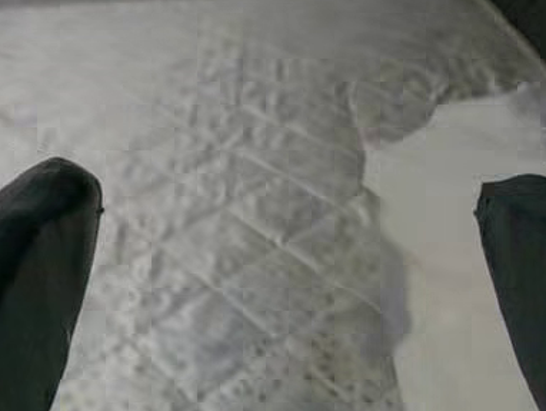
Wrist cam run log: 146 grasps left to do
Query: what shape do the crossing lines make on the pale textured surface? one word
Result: Diamond
Query: Next, the distance between the spot near (442, 245) and pixel (223, 219). In m, please.
Result: 0.292 metres
Query: how far away is pixel (276, 36) from the camera in this shot
In m, please.
Result: 1.115 metres
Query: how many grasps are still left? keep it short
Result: 146 grasps left
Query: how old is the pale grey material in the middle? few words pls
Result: Can't tell from the photo
Query: depth from camera for the spot near (442, 245)
In m, please.
Result: 0.484 metres
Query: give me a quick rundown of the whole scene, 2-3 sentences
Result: A pale grey, wrinkled, padded-looking material with a line pattern fills most of the view. A smooth whitish area with an uneven edge sits on the right. Two dark gripper fingers come in from the left and right sides, and the image is a bit blurry.
